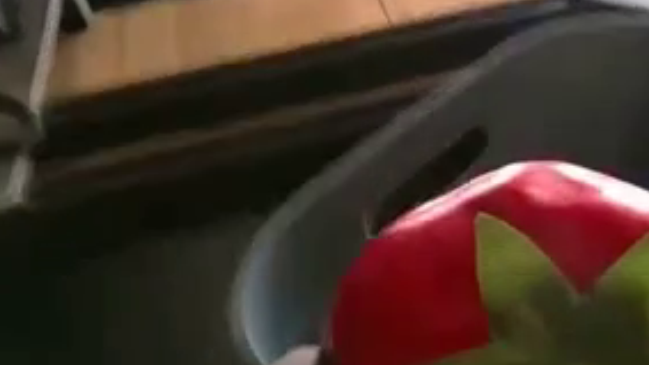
(1) Along the optical axis, what's the offset from pixel (427, 219) to pixel (572, 90), in mm?
Solution: 110 millimetres
(2) Along the optical axis, what's the offset from pixel (129, 292) to pixel (255, 90), in mm?
Solution: 56 millimetres
(3) Find out if pixel (212, 207) is farther than 500 millimetres from the camera
Solution: no
